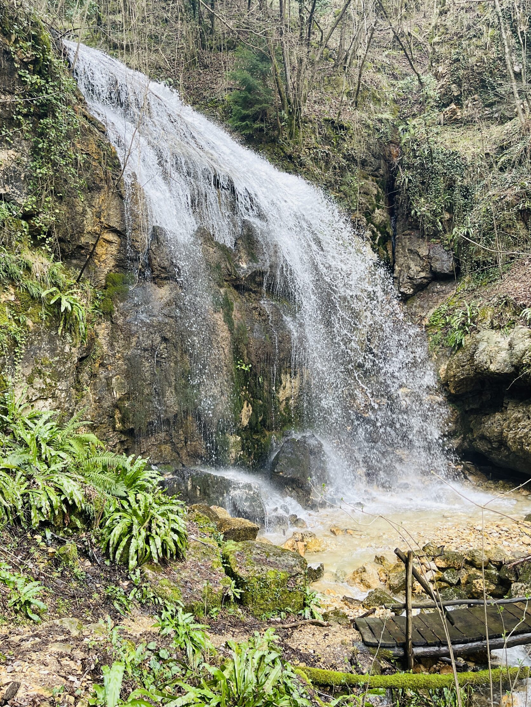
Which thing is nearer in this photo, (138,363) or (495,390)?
(138,363)

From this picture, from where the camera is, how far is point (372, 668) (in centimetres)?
373

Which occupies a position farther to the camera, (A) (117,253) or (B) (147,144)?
(B) (147,144)

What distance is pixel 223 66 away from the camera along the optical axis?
16461mm

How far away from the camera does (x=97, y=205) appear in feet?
28.1

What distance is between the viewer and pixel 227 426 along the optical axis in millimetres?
8866

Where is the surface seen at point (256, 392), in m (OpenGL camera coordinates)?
(-0.18, -0.81, -9.48)

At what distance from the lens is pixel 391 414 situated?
1087 centimetres

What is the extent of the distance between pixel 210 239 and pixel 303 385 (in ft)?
12.8

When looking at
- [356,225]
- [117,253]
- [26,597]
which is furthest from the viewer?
[356,225]

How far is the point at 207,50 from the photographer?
16798mm

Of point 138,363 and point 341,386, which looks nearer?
point 138,363

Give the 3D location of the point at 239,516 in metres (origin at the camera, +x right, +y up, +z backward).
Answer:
(-0.44, -2.75, -7.67)

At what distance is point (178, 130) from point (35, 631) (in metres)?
11.5

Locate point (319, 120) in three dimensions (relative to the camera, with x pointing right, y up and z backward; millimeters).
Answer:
(1760, 7624, -14588)

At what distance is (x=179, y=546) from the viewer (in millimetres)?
4751

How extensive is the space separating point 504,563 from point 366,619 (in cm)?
284

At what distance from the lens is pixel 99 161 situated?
875cm

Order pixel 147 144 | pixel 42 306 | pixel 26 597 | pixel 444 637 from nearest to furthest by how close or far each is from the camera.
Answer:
pixel 26 597, pixel 444 637, pixel 42 306, pixel 147 144

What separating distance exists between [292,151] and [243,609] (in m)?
13.1

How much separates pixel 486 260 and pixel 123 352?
9.14 meters

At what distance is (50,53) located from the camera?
25.7ft

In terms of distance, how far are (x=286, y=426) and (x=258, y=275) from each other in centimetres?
351
